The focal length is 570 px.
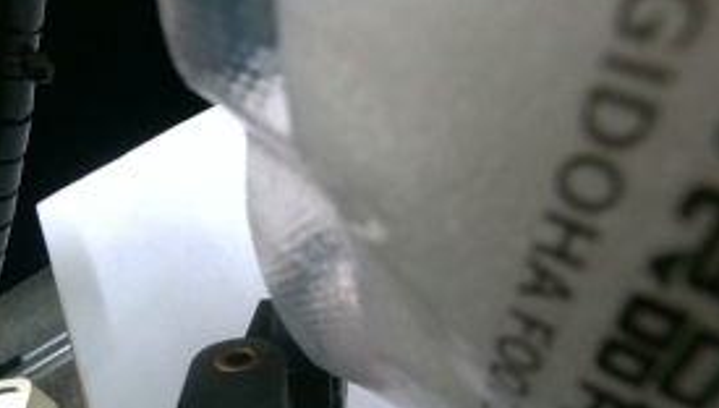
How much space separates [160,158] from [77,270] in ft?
0.311

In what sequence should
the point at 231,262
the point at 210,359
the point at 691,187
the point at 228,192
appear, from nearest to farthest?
the point at 691,187, the point at 210,359, the point at 231,262, the point at 228,192

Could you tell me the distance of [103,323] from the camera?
30.3cm

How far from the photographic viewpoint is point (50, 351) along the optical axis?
122.7cm

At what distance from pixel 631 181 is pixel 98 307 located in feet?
1.047

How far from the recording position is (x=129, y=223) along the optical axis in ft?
1.160

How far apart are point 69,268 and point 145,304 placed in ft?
0.231

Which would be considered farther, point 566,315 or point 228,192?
point 228,192

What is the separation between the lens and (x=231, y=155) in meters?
0.372

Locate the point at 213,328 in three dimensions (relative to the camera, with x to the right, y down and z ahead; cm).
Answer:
(-7.2, 6.1, 27.8)

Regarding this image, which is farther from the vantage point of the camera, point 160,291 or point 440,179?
point 160,291

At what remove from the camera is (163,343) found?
28.1 centimetres

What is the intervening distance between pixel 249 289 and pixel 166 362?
2.07 inches

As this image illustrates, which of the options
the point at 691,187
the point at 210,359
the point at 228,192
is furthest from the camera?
the point at 228,192

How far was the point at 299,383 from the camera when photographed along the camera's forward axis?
0.294 ft

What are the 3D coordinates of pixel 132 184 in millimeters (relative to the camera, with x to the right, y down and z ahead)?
(-149, -12, 379)

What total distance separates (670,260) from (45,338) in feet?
4.742

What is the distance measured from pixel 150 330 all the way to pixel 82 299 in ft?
0.190

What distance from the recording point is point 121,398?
0.265 meters

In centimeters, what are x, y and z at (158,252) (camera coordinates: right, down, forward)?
(-11.5, 2.8, 32.8)

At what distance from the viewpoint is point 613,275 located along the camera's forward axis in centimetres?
4.7

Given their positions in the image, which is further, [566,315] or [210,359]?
[210,359]

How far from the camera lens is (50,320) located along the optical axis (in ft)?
4.209
